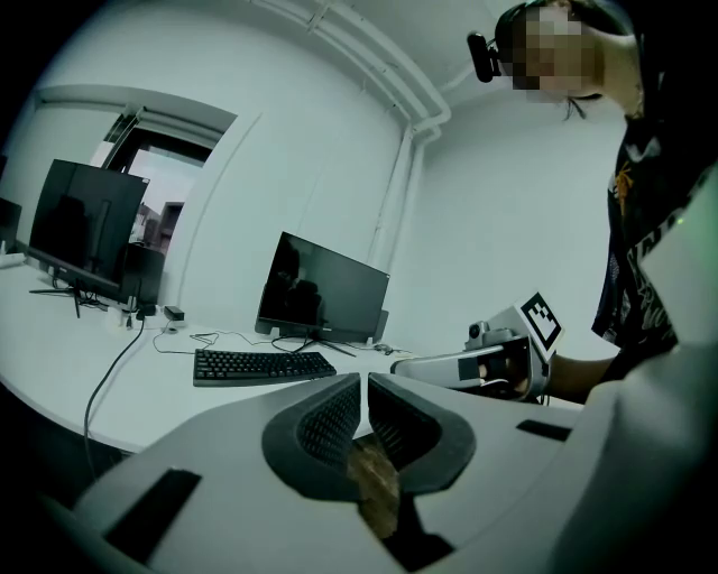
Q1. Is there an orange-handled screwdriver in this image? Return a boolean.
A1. false

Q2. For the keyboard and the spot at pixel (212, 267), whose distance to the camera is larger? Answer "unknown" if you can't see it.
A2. spot at pixel (212, 267)

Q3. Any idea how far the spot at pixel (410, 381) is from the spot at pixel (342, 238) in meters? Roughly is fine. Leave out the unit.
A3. 1.05

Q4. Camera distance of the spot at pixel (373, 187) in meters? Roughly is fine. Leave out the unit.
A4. 1.17

